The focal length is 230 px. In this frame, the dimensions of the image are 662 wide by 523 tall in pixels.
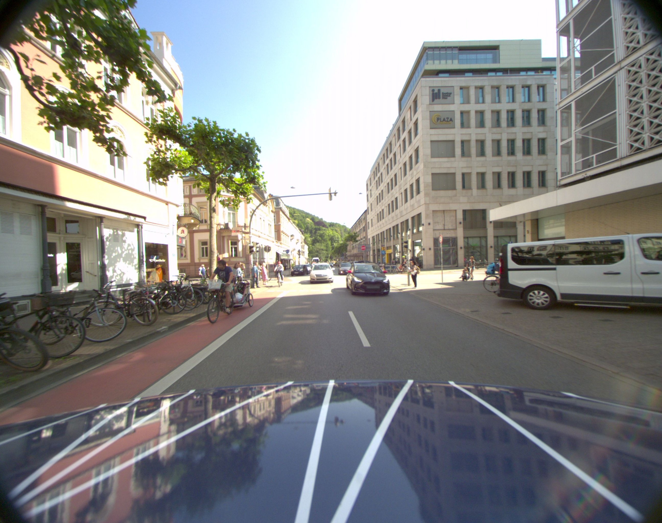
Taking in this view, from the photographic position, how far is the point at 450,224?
3100 cm

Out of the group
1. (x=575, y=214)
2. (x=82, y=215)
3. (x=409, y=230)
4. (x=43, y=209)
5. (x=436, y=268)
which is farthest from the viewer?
(x=409, y=230)

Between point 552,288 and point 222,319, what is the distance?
9.58 m

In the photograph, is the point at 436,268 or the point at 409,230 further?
the point at 409,230

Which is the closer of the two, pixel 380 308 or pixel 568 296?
pixel 568 296

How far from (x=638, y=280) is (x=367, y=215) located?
67.8 metres

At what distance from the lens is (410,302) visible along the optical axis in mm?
9427

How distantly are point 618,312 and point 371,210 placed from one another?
203 feet

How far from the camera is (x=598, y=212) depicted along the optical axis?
1183cm

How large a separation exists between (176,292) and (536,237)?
2059 centimetres

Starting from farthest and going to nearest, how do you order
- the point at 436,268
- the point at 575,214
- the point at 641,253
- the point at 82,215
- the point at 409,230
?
1. the point at 409,230
2. the point at 436,268
3. the point at 575,214
4. the point at 82,215
5. the point at 641,253

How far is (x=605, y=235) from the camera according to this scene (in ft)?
37.9

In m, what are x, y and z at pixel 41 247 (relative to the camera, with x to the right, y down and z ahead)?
(-10.34, -0.61, 8.27)

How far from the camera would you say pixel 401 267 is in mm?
26435

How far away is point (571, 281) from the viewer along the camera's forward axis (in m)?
5.97

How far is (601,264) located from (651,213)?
685cm

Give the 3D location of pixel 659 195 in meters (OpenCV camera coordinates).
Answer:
(13.39, -2.80, 9.51)

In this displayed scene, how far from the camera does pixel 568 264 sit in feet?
19.8

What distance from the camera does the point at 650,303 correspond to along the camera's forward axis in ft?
17.2

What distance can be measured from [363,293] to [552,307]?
23.5 ft

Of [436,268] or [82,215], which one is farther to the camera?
[436,268]

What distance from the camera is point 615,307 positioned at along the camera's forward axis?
5534 mm

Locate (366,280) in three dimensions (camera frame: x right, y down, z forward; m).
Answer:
(1.64, 0.80, 11.10)
